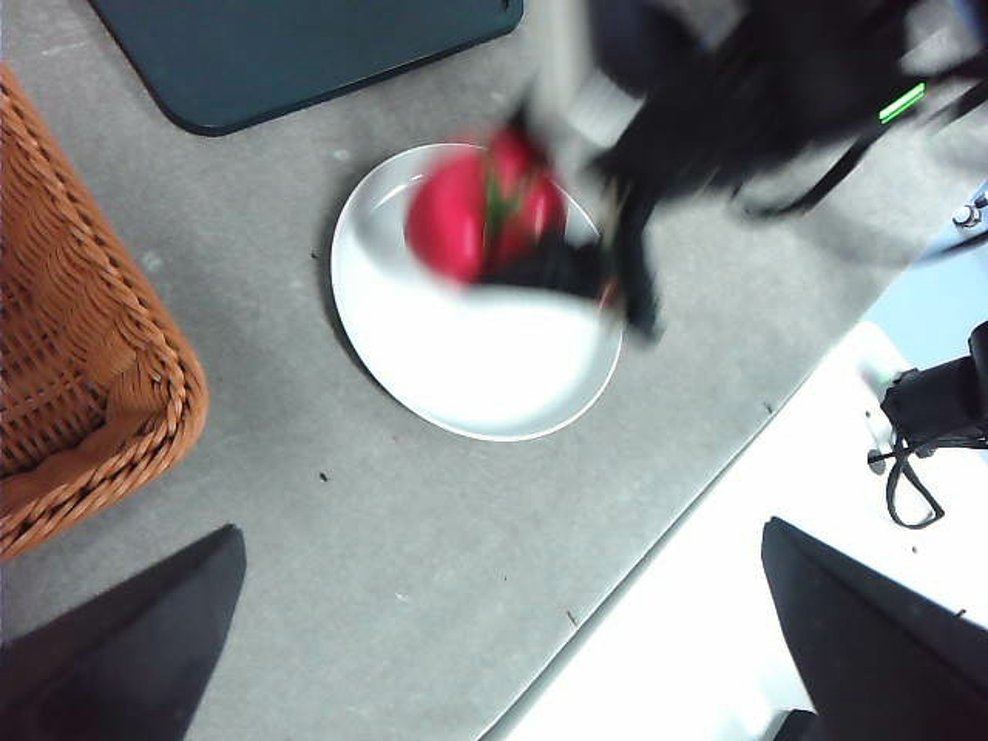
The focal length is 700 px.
<question>To line up with the woven basket seen at (x=104, y=402), does the gripper go right or left?</question>
<answer>left</answer>
<question>The tomato seen at (x=482, y=209) is where the woven basket seen at (x=104, y=402) has to end up. Which way does it move, left or right?</question>
<answer>right</answer>
<question>To put the woven basket seen at (x=104, y=402) where the white plate seen at (x=491, y=363) is, should it go right or left in the photo?</question>
<answer>right</answer>
